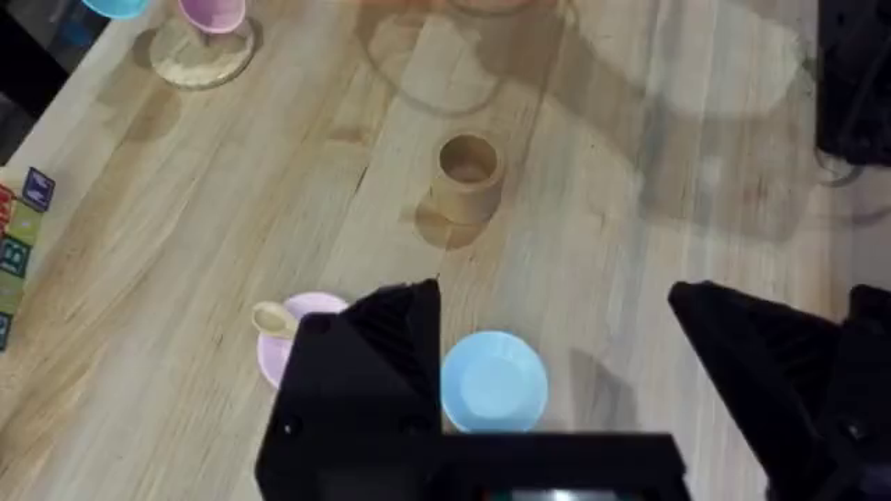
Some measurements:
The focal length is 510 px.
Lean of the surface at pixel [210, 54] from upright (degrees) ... 87
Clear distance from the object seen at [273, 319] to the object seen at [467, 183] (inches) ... 5.4
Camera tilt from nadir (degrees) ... 23
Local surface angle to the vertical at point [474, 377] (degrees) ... 86
